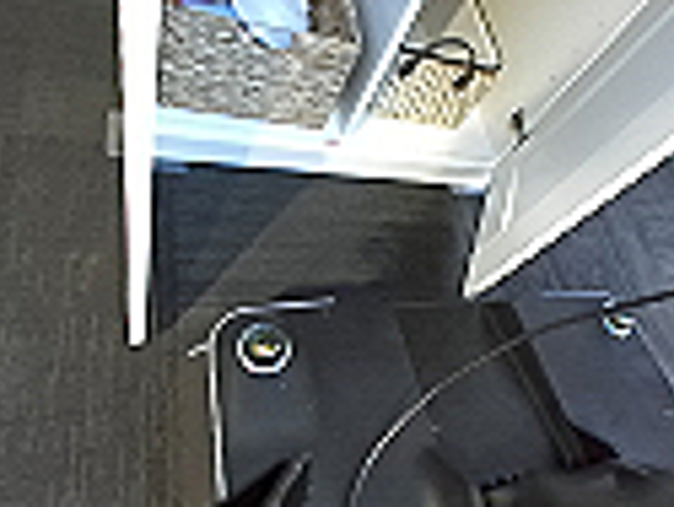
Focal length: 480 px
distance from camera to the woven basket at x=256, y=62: 81 cm
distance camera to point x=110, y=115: 92 cm
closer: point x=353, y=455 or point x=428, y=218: Point x=353, y=455
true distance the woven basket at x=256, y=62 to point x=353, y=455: 63 cm
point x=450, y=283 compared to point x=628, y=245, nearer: Point x=450, y=283
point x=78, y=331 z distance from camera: 72 cm
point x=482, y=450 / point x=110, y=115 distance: 84 cm
